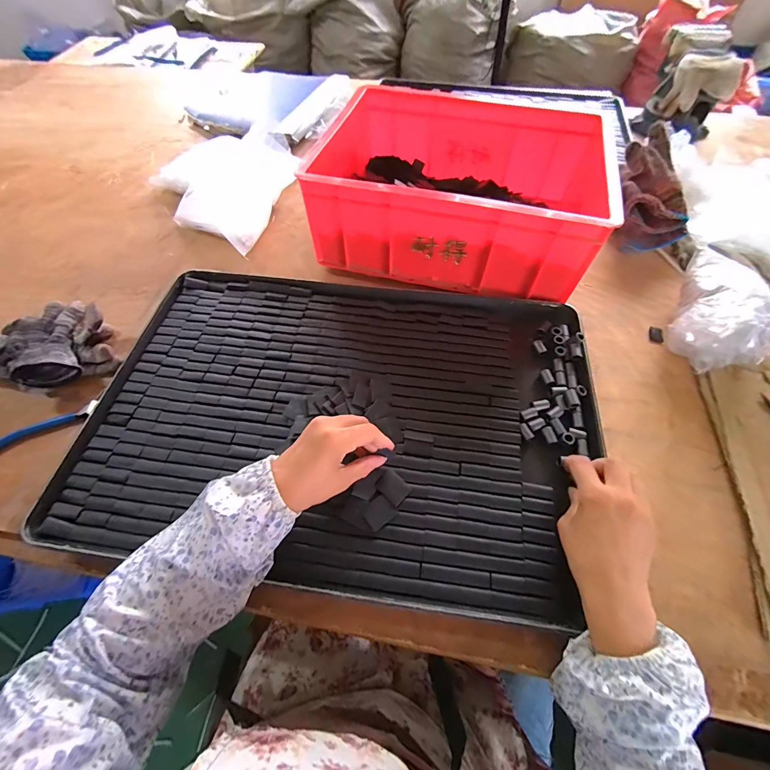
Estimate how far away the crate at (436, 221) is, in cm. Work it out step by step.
Edges: (297, 173), (622, 221)
Real size ~ 52.1 cm
Size in pixels = sqrt((622 - 297)**2 + (221 - 173)**2) = 329 px
Focal length ~ 350 px
Depth = focal length * real size / size in pixels = 350 * 52.1 / 329 = 55.4 cm
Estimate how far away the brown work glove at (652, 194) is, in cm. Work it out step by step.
Edges: (655, 123), (654, 249)
Real size ~ 21.1 cm
Size in pixels = sqrt((655 - 654)**2 + (249 - 123)**2) = 126 px
Depth = focal length * real size / size in pixels = 350 * 21.1 / 126 = 58.6 cm
